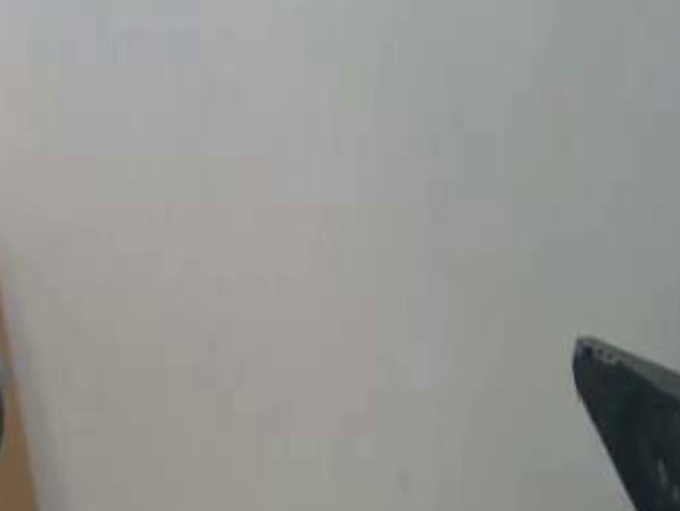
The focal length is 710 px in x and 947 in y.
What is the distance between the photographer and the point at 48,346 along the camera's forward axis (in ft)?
2.38

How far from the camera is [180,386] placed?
2.544 ft

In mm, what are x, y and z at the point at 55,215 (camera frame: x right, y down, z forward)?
(-292, -32, 697)

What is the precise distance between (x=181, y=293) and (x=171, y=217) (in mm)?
66

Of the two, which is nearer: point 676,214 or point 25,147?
point 25,147

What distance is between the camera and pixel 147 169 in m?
0.71

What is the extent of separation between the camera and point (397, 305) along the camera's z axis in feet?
2.70

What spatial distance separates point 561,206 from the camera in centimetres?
84.9

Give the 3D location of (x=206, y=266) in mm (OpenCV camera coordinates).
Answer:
(-145, 9, 752)

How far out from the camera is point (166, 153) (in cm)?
71.5

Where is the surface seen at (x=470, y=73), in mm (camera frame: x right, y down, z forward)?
(135, -143, 784)

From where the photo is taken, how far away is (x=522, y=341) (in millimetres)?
876

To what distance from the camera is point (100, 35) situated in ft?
2.21

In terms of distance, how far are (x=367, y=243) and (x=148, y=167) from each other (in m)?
0.25

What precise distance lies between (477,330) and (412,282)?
96mm

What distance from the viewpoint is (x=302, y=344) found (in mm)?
803

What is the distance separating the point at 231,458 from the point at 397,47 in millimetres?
390

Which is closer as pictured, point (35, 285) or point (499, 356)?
point (35, 285)

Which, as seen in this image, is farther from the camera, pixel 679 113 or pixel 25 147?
pixel 679 113

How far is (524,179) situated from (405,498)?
32.0cm

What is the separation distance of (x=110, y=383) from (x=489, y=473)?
1.560 feet
